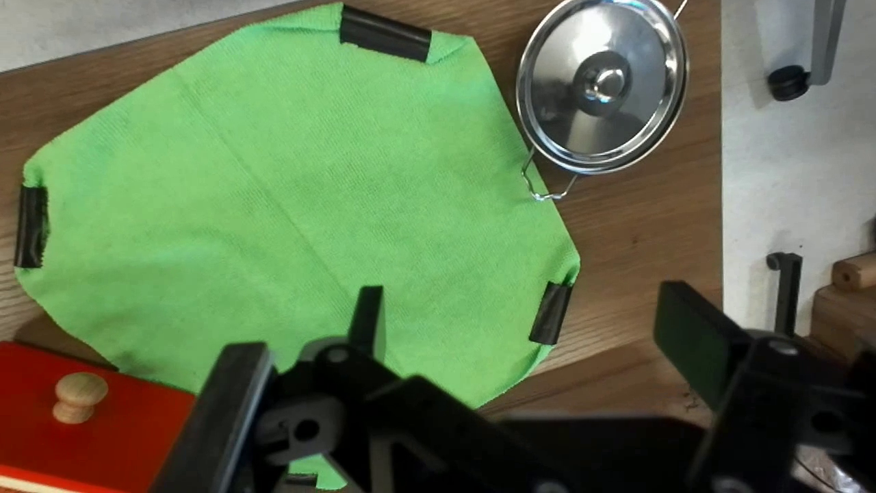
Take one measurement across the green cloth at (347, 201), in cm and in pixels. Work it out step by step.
Real size ≈ 31.8 cm
Endpoints: (25, 184), (557, 213)
Apparent size = √((557 - 25)² + (213 - 184)²) = 533 px
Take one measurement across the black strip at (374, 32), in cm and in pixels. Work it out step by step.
Real size ≈ 5.2 cm
Endpoints: (341, 23), (429, 47)
Apparent size = √((429 - 341)² + (47 - 23)²) = 91 px
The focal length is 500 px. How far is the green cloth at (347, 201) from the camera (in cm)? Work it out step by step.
Distance = focal length × real size / apparent size = 500 × 31.8 / 533 = 29.8 cm
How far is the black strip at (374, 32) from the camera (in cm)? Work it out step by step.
Distance = focal length × real size / apparent size = 500 × 5.2 / 91 = 28.6 cm
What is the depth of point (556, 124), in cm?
31.2
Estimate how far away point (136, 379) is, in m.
0.320
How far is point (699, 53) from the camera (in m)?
0.328
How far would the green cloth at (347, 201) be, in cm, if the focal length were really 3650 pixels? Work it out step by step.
Distance = focal length × real size / apparent size = 3650 × 31.8 / 533 = 217.8 cm
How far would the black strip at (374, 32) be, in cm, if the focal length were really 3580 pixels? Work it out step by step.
Distance = focal length × real size / apparent size = 3580 × 5.2 / 91 = 204.6 cm
